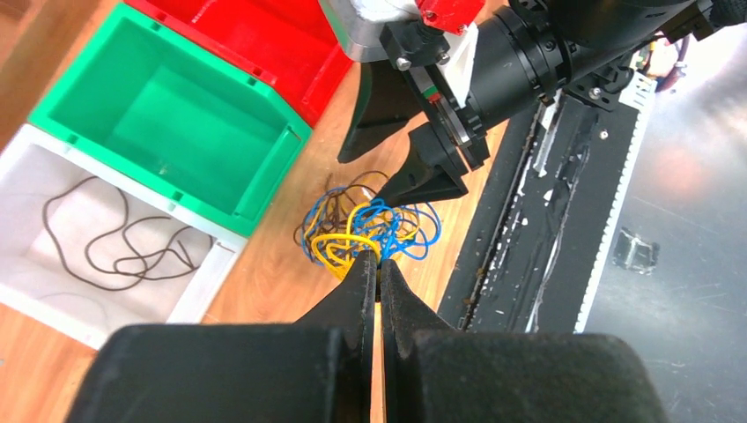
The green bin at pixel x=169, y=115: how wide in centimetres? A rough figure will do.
12 cm

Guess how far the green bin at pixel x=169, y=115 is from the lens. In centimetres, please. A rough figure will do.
38 cm

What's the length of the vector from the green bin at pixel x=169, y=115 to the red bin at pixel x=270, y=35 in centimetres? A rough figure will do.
13 cm

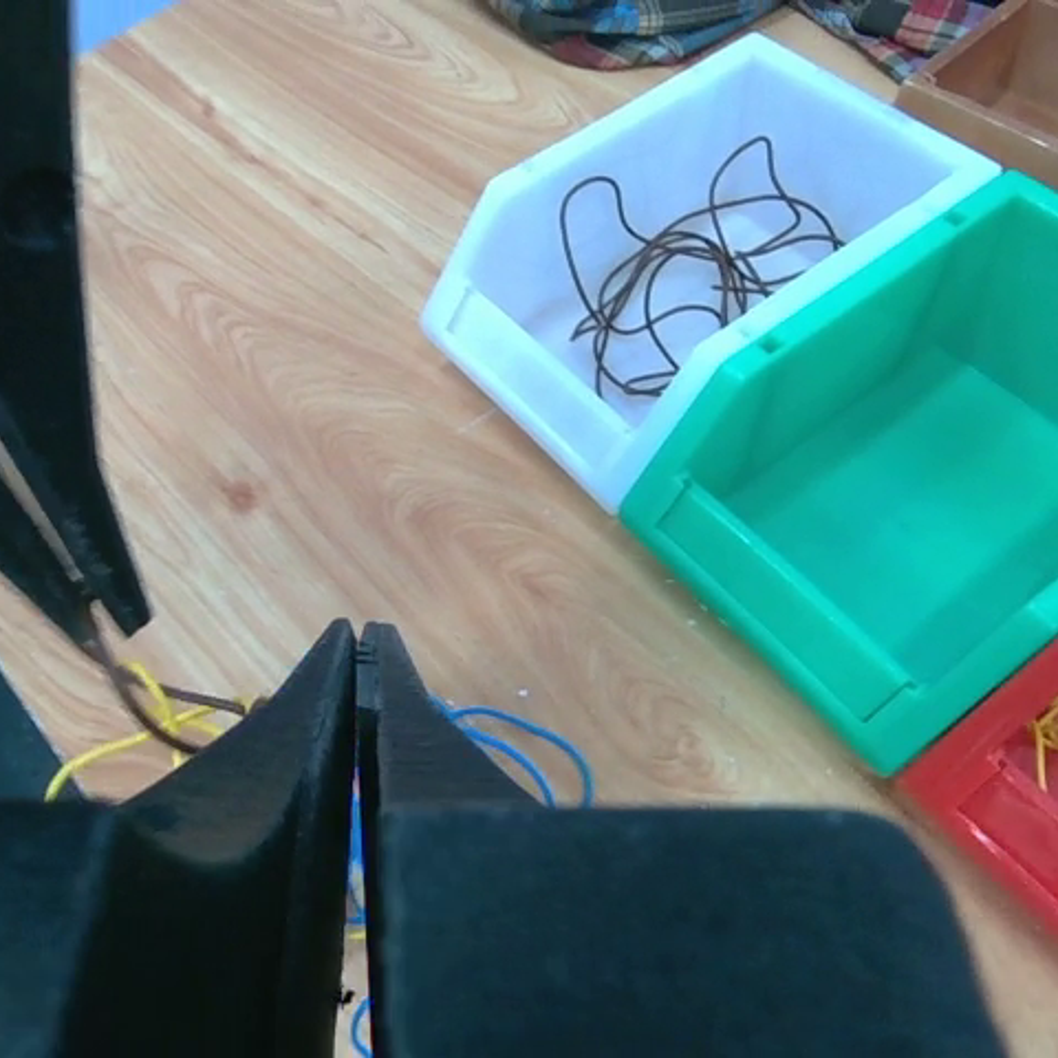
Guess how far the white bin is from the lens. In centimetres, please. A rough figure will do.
37 cm

